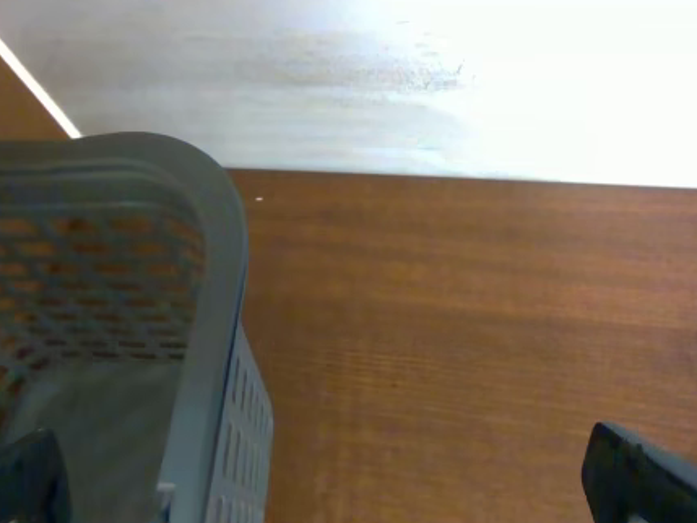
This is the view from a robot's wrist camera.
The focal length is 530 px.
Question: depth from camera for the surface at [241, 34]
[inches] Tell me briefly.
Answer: About 17.6 in from the camera.

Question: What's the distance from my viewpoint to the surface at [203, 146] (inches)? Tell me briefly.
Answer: 23.2 in from the camera.

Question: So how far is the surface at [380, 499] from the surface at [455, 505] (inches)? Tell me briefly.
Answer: About 2.3 in.

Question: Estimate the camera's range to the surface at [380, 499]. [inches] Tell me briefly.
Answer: Roughly 16.6 in.

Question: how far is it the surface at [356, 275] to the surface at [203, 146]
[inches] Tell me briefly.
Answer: approx 9.2 in

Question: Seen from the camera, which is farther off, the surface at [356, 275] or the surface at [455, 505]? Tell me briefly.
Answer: The surface at [356, 275] lies farther out.

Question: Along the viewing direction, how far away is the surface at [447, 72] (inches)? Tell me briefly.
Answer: Looks like 17.8 in.

